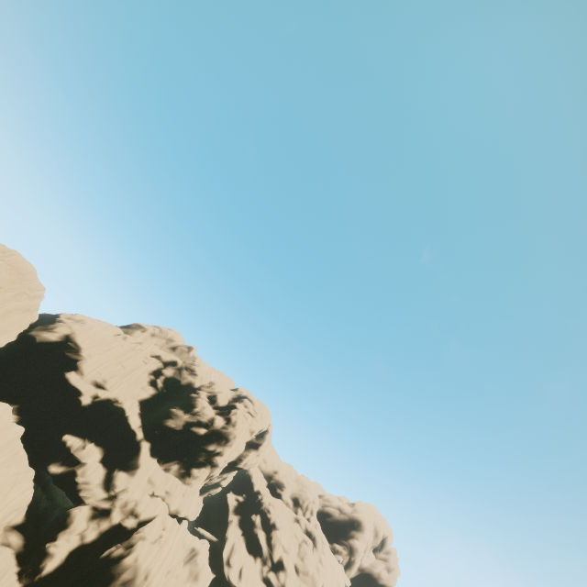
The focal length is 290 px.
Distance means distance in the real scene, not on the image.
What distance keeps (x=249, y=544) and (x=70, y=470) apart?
32.7m

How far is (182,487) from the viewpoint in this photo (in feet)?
131

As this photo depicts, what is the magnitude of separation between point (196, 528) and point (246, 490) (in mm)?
13473

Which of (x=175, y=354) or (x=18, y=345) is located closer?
(x=18, y=345)

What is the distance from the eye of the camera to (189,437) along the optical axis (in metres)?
43.1

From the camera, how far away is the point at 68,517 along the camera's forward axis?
100 ft

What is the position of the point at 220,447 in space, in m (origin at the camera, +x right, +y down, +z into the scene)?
(-11.09, 23.36, 44.62)

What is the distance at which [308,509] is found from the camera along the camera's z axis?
210 feet

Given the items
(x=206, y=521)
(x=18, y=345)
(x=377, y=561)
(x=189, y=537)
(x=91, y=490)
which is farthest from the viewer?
(x=377, y=561)

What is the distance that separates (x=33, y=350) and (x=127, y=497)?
24.2m

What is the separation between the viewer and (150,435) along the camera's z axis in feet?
135

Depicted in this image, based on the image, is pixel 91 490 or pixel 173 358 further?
pixel 173 358

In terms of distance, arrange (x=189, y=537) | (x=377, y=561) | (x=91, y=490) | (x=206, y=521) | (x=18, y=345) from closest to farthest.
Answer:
(x=91, y=490) < (x=189, y=537) < (x=18, y=345) < (x=206, y=521) < (x=377, y=561)

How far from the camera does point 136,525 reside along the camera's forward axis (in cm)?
3288

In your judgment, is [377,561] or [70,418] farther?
[377,561]

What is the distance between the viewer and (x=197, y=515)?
3906cm

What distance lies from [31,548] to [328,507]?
6465 cm

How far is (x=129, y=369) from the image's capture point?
47.8 meters

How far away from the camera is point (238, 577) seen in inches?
1719

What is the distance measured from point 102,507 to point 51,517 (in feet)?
15.9

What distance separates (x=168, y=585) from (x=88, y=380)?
27.1 m

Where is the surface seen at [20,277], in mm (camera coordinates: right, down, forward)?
(-38001, -2235, 40875)

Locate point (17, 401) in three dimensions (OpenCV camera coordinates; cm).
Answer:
(-3533, 1382, 3762)
